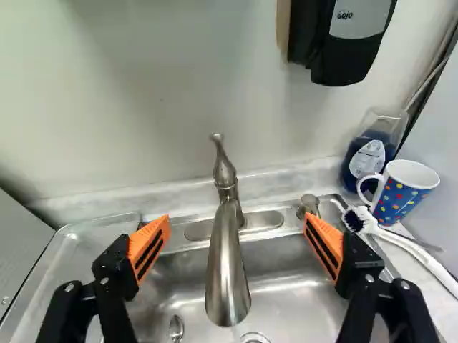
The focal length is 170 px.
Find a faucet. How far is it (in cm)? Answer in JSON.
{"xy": [227, 274], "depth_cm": 18.3}
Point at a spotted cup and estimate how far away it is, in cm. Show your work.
Position in the image: (406, 194)
Edge pixels: (385, 167), (413, 207)
Apparent size = √((413 - 385)² + (207 - 167)²) = 49 px
Physical size ≈ 9.9 cm
Distance from the camera = focal length × physical size / apparent size = 170 × 9.9 / 49 = 34.3 cm
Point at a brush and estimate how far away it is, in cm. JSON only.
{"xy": [390, 239], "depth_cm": 36.5}
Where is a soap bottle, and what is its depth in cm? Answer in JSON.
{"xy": [372, 151], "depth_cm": 37.4}
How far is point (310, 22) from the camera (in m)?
0.232
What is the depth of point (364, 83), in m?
0.352
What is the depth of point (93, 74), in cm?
28.9
